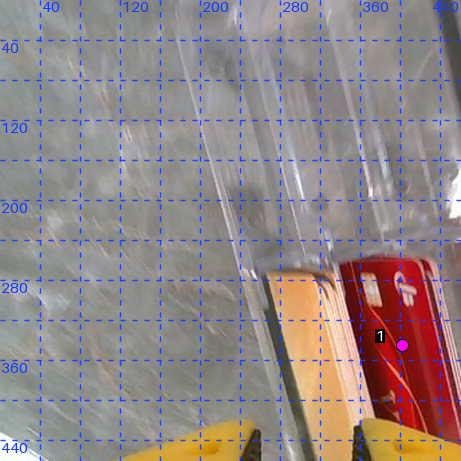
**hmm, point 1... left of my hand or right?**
Right.

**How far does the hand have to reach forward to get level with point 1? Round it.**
About 7 cm.

